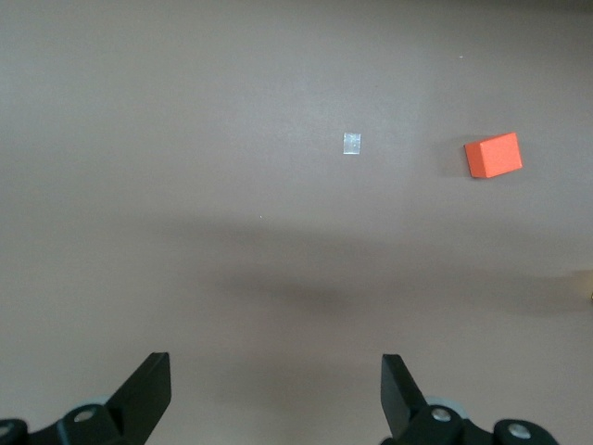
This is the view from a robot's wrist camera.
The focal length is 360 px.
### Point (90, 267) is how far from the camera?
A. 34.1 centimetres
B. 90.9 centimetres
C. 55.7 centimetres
C. 55.7 centimetres

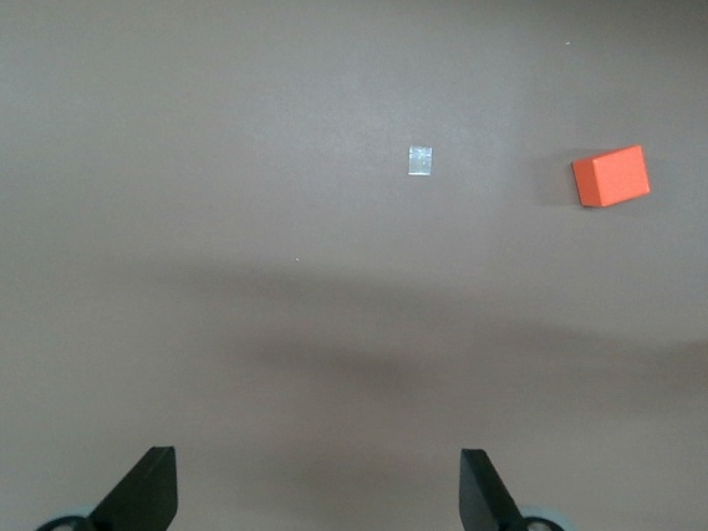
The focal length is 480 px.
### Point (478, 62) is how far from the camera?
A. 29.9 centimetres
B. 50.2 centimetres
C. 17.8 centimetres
B. 50.2 centimetres

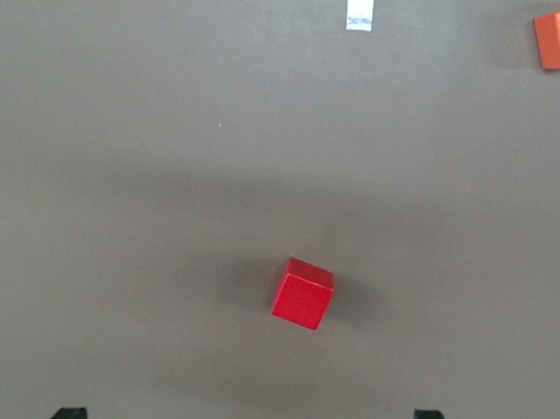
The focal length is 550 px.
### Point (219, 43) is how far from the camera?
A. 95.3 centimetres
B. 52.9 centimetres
B. 52.9 centimetres

